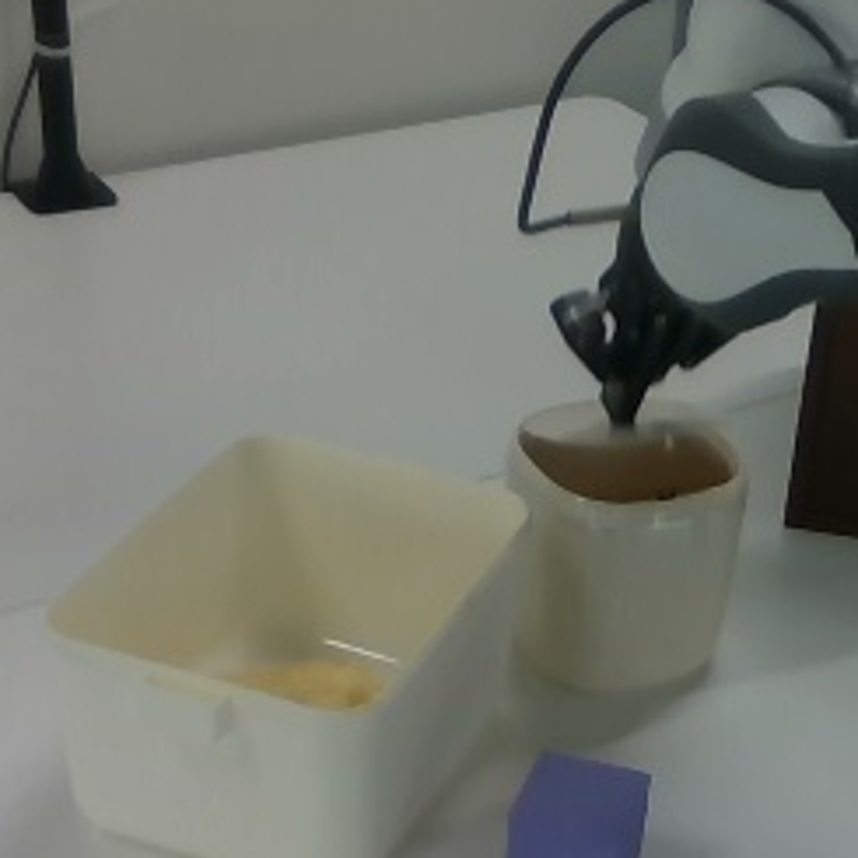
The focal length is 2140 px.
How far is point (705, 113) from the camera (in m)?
0.894
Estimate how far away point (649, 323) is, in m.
1.132
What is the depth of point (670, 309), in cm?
114.2
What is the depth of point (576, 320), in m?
1.127
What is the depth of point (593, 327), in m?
1.136
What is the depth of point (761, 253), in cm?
88.1
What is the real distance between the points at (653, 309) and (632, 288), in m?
0.021
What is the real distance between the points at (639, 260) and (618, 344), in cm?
9.4
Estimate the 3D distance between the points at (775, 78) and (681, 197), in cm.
11.0
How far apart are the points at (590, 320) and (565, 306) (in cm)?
1.5
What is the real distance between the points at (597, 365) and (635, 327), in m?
0.032
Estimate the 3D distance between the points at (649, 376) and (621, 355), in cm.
2.3
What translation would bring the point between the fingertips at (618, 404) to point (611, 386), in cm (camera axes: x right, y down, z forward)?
-0.4, -0.7, -2.7
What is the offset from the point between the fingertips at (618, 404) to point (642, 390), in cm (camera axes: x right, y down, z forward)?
1.4, -0.5, -2.5
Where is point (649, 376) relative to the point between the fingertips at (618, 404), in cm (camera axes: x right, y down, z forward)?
1.8, -1.2, -3.5
